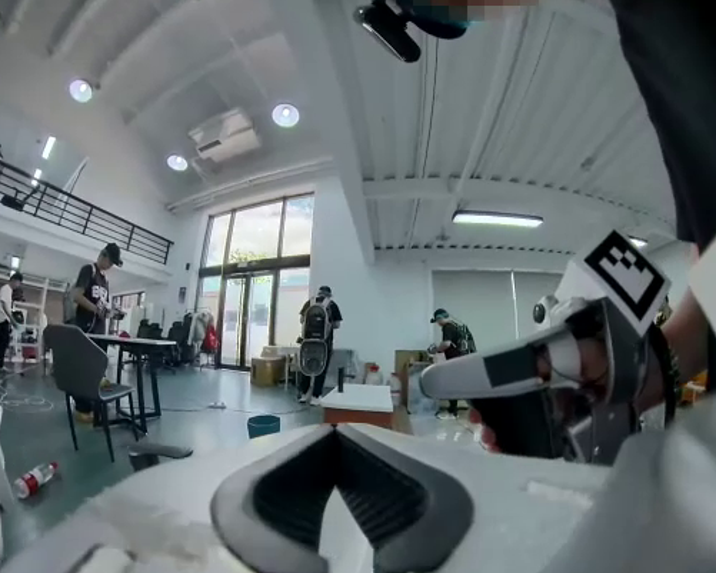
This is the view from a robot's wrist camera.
Prompt: Can you see whether the spot at x=395, y=277 or the spot at x=459, y=422 is farther from the camera?
Response: the spot at x=395, y=277

Prompt: Check whether the distance from the camera to the spot at x=516, y=326 is below 100 cm. Yes or no?
Response: No

Prompt: Please report the distance between the lens and the spot at x=312, y=290. A rough figure will do.
Response: 404 cm or so.

